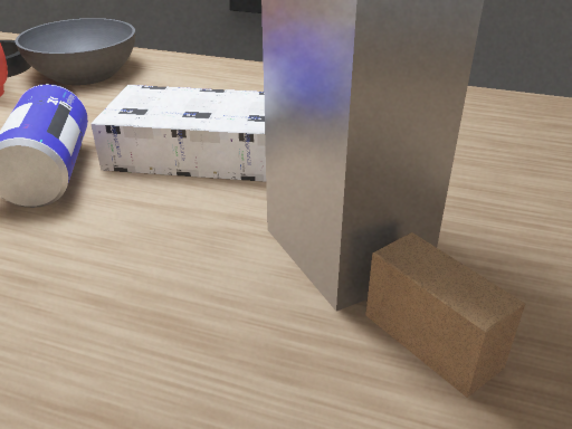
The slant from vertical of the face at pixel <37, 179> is 0 degrees.
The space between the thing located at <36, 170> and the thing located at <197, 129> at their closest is 1.4 centimeters.
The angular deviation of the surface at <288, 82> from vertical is 0 degrees.
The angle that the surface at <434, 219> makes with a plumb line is 0 degrees.
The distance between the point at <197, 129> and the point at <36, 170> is 13.7 centimeters.
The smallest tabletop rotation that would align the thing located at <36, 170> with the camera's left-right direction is 82 degrees.
